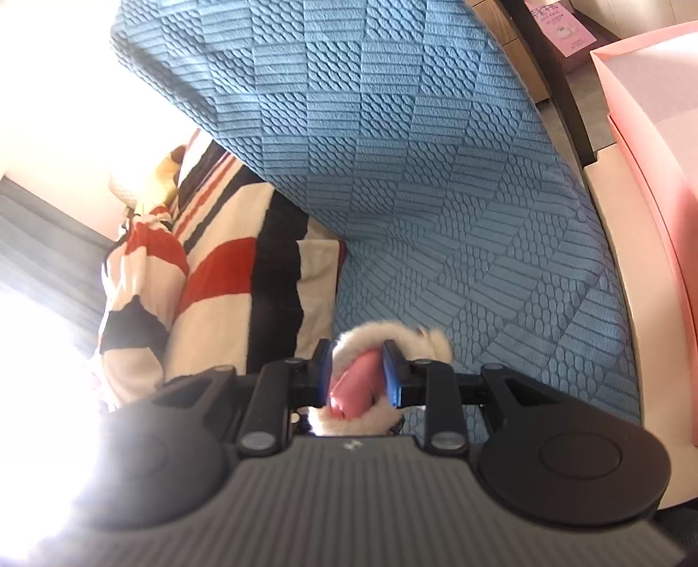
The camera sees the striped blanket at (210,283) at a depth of 452 millimetres.
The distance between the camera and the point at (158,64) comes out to 304 millimetres.
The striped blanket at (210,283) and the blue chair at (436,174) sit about 353 millimetres from each other.
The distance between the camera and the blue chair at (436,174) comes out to 388 millimetres.
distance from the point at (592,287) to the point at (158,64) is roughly 552 millimetres
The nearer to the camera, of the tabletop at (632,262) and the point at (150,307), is the tabletop at (632,262).
